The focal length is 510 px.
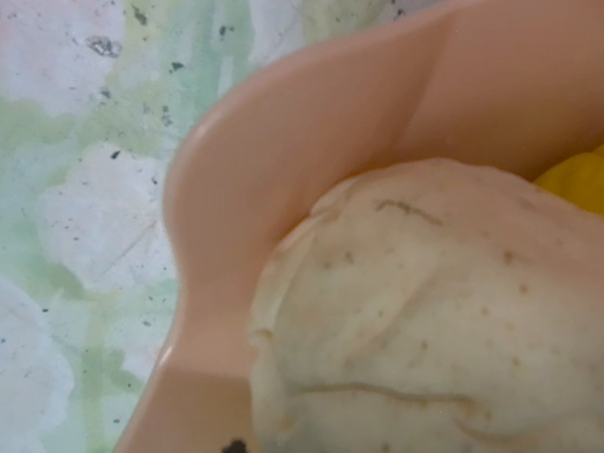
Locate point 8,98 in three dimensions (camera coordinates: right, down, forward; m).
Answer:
(-0.071, -0.031, 0.149)

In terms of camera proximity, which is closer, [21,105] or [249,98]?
[249,98]

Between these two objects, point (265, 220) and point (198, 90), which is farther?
point (198, 90)

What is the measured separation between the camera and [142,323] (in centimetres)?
18.0

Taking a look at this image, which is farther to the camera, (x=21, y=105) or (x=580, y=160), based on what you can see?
(x=21, y=105)

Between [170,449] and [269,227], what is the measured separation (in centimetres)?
5.2

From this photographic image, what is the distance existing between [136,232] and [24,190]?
2.9 centimetres

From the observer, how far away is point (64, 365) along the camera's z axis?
7.46 inches

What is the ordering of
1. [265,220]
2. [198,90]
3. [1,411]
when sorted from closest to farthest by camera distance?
[265,220], [198,90], [1,411]

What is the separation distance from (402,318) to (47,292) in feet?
0.433

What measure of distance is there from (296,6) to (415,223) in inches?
2.94

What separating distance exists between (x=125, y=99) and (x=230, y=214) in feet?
0.228

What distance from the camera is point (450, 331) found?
7.3 centimetres

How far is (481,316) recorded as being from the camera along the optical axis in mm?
71

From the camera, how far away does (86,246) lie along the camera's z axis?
16.9cm

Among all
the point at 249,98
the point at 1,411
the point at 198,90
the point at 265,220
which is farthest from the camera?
the point at 1,411

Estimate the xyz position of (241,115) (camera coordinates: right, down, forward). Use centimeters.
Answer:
(-0.8, -1.5, 7.6)

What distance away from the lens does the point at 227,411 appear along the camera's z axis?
0.440 feet

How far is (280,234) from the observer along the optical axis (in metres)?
0.106

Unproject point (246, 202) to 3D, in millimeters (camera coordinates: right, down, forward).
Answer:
(-8, -4, 93)

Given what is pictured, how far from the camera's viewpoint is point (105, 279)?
0.569 feet

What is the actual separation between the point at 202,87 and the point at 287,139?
67 millimetres

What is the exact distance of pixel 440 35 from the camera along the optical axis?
3.25 inches
